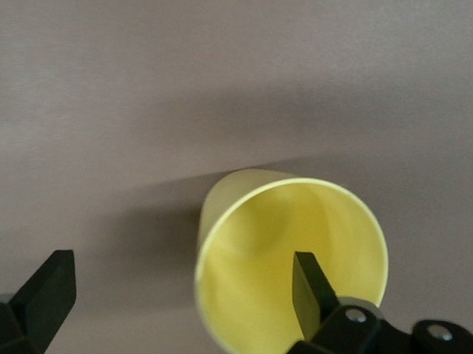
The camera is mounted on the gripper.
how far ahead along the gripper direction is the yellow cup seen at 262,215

6.7 cm more.

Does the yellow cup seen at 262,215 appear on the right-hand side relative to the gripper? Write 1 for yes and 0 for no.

1

